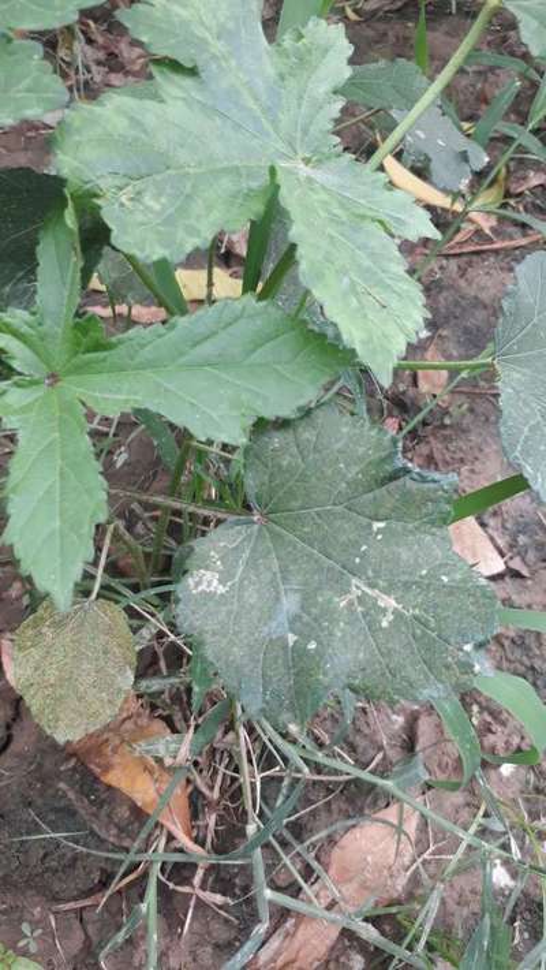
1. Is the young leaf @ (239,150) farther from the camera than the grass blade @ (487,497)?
no
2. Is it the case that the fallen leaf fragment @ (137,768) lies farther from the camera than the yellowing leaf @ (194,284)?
no
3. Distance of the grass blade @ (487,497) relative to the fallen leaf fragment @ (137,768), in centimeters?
22.8 cm
